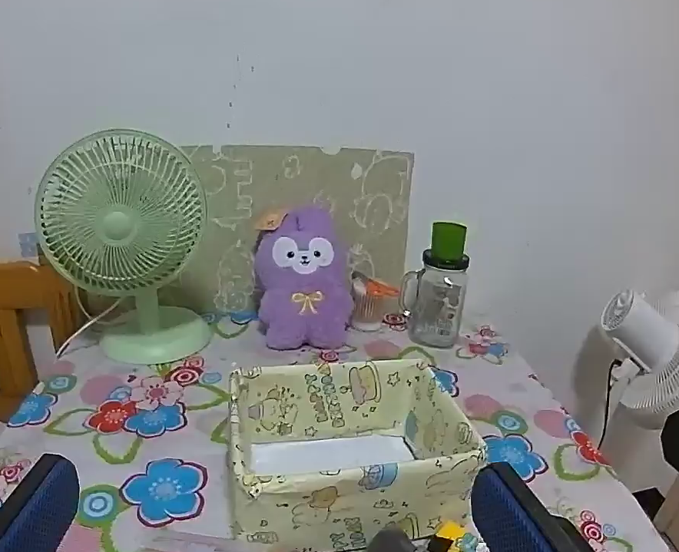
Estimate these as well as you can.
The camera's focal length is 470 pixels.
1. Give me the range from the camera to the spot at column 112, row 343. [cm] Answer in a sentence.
In camera coordinates, the spot at column 112, row 343 has a depth of 63.0 centimetres.
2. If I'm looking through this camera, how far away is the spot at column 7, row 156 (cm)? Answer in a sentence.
Along the camera's viewing axis, the spot at column 7, row 156 is 64.9 centimetres out.
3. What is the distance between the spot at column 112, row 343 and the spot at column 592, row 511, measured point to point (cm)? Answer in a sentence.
A straight line from the spot at column 112, row 343 to the spot at column 592, row 511 would be 66.0 centimetres long.
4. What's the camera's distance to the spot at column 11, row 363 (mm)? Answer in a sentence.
From the viewpoint of this photo, the spot at column 11, row 363 is 736 millimetres away.
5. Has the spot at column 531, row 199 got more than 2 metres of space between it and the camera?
no
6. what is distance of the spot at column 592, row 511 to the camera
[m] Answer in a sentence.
From the viewpoint of this photo, the spot at column 592, row 511 is 0.390 metres away.
